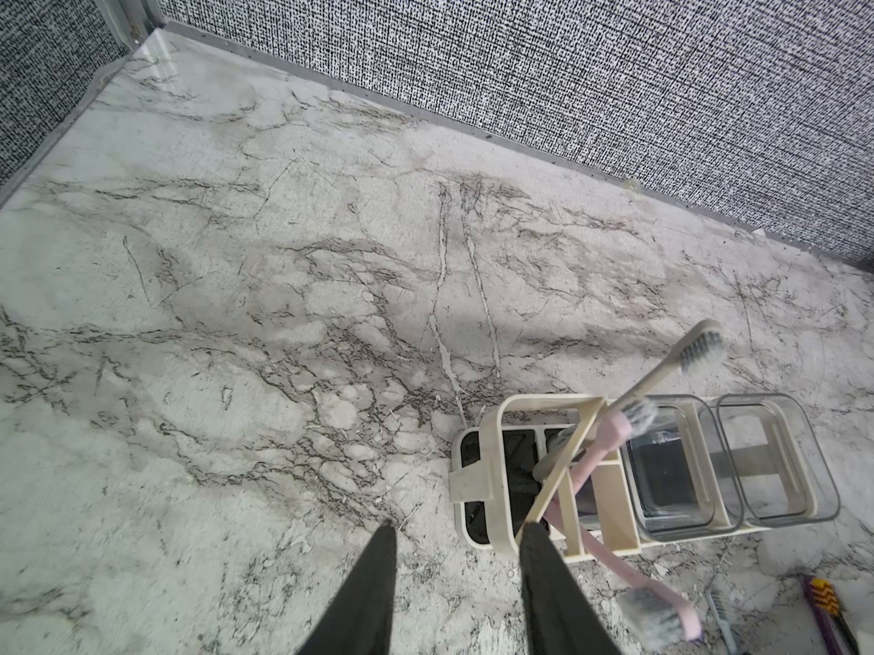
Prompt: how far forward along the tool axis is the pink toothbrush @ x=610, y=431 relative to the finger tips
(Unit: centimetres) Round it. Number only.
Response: 4

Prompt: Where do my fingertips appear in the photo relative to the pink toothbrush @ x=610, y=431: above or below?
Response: Below.

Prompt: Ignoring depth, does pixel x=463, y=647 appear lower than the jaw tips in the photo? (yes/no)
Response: Yes.

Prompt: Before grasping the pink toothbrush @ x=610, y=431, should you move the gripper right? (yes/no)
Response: Yes.

